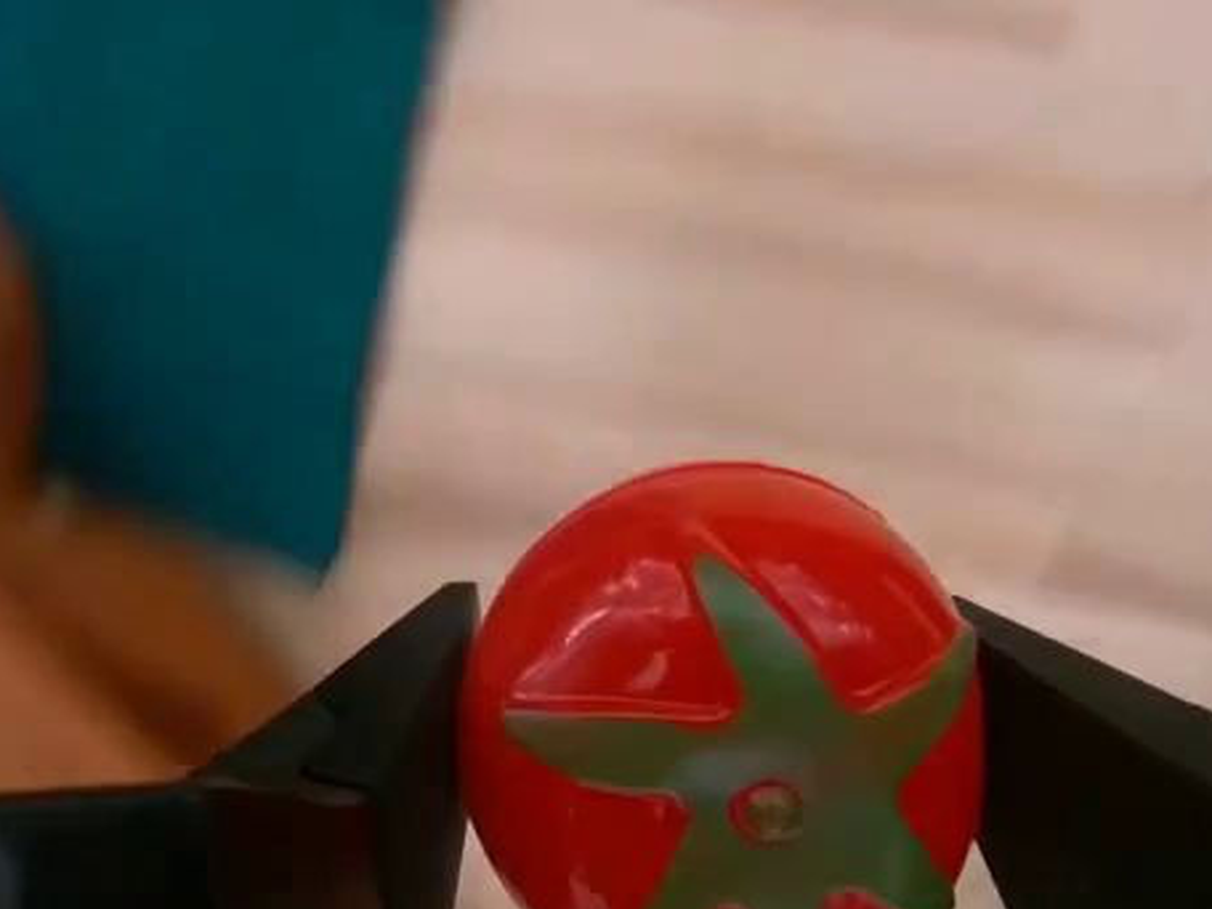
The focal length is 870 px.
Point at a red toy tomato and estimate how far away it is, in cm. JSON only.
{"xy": [724, 692], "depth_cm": 7.5}
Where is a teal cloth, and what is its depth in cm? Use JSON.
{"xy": [174, 128], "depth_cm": 20.7}
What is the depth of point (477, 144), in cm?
19.7
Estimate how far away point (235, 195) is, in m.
0.21
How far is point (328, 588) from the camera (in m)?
0.24
